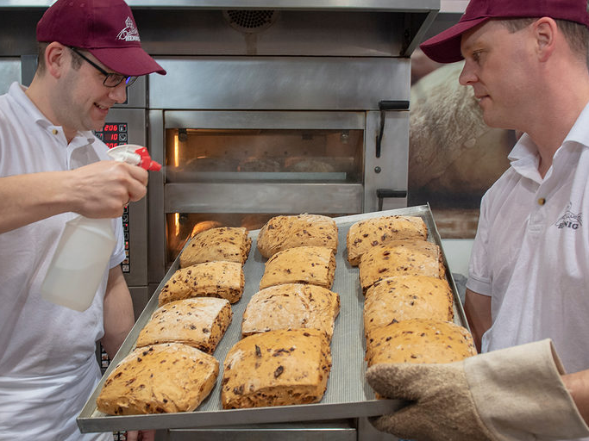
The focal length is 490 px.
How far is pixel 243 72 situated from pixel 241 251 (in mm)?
1198

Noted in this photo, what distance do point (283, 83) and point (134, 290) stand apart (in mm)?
1437

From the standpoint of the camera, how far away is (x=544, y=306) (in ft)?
4.02

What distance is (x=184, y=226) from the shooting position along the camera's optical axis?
113 inches

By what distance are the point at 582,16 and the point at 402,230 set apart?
96cm

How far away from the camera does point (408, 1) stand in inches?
92.4

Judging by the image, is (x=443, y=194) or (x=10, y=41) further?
(x=443, y=194)

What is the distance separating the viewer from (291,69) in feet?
9.01

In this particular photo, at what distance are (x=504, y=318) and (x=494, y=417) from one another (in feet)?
1.51

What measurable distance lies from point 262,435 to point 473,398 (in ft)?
3.90

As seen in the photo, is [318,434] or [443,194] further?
[443,194]

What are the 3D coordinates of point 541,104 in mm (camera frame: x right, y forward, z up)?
(637, 1264, 300)

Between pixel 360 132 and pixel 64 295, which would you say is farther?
pixel 360 132

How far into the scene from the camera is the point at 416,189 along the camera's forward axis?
11.6ft

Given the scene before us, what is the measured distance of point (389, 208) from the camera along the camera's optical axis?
2792mm

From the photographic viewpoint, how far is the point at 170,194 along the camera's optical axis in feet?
9.09

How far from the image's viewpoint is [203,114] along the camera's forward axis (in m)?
2.75

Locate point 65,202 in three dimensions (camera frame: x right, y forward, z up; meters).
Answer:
(-0.54, 1.18, 0.04)

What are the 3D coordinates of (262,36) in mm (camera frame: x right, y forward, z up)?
(-177, 2739, 1022)

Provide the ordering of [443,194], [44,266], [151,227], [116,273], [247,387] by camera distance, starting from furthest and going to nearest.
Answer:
[443,194]
[151,227]
[116,273]
[44,266]
[247,387]

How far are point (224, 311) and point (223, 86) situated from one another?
5.11ft

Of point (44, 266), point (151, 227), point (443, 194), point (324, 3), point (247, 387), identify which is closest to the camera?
point (247, 387)

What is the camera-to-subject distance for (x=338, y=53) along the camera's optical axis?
2743 mm
